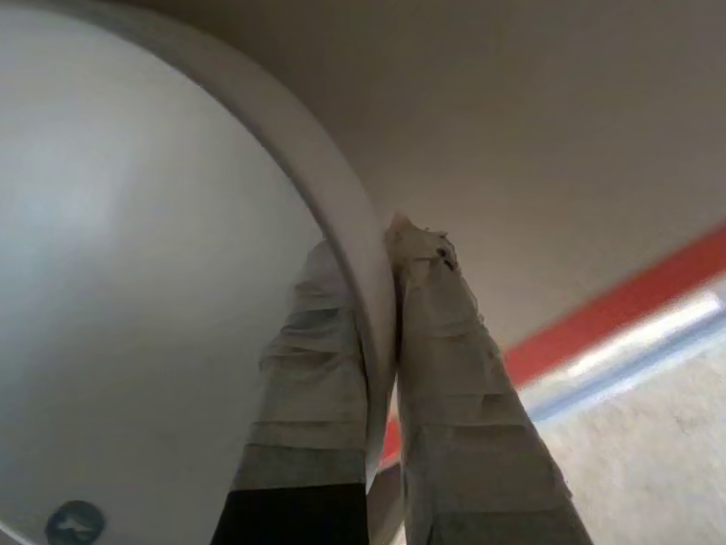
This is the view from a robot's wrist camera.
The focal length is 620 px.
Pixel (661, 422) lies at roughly 606 mm from the camera.
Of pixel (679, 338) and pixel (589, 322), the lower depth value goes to pixel (589, 322).
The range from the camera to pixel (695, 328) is 301 mm.
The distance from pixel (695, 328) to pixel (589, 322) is 200 mm.
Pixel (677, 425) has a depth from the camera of 602 mm.
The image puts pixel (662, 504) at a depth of 627 mm.
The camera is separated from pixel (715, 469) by 600 mm.
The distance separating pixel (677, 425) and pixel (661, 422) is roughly 14 mm.
